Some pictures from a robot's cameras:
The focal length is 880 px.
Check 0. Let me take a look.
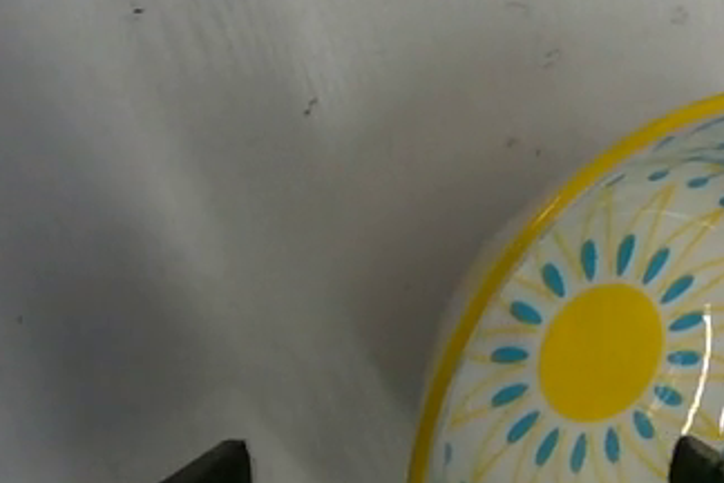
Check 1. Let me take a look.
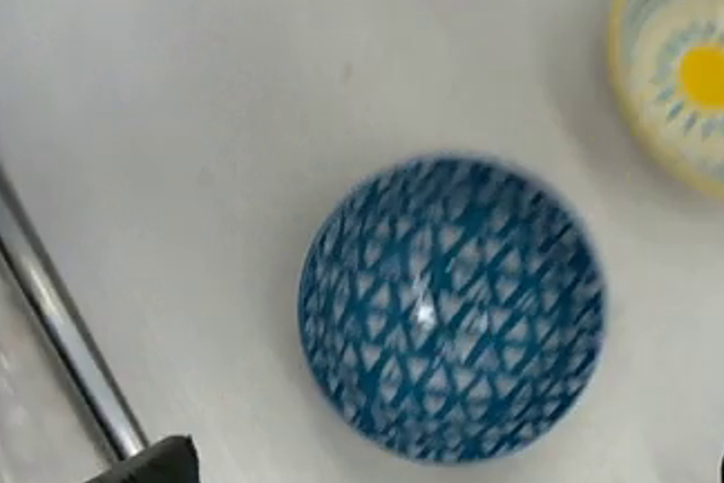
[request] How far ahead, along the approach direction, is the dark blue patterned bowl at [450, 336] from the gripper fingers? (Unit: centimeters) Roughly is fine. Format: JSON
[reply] {"estimate_cm": 15}
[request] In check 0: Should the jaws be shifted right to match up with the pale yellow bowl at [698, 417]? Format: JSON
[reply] {"estimate": true}
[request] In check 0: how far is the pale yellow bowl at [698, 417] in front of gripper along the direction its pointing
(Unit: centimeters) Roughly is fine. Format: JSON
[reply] {"estimate_cm": 3}
